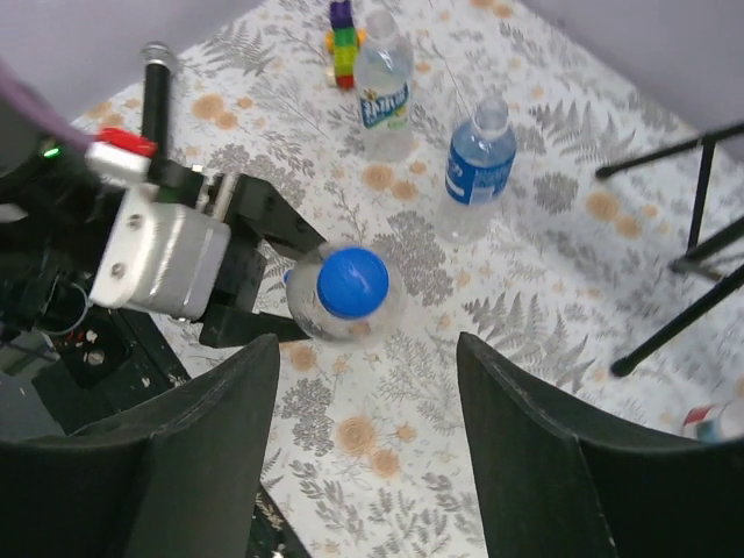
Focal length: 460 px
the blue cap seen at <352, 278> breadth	29 mm
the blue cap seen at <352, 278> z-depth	186 mm
